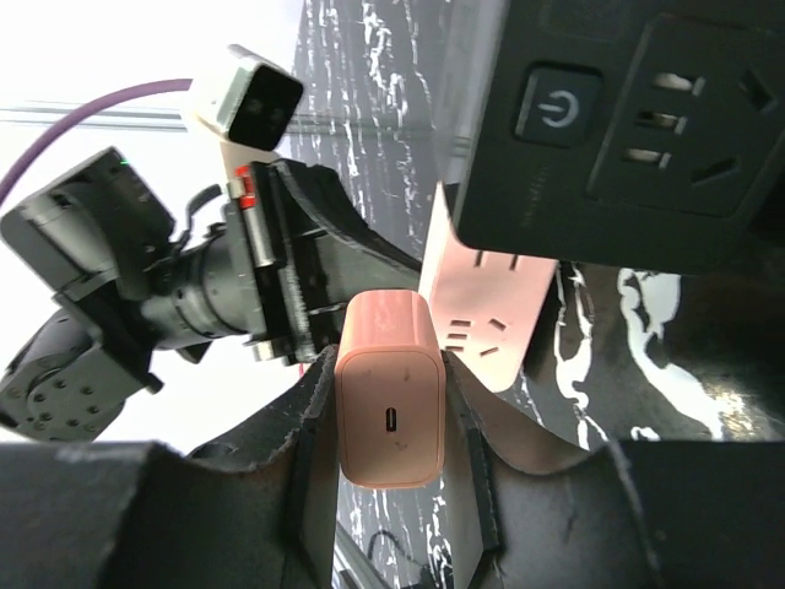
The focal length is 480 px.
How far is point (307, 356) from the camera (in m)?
0.234
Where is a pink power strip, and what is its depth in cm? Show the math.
Pixel: (483, 295)
Opposite edges: (422, 272), (539, 313)
Size in pixels = sqrt((539 - 422)^2 + (313 - 272)^2) = 124 px
Physical size ≈ 4.8 cm
Depth = focal length * physical size / size in pixels = 480 * 4.8 / 124 = 18.6 cm
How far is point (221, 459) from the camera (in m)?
0.070
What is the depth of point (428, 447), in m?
0.122
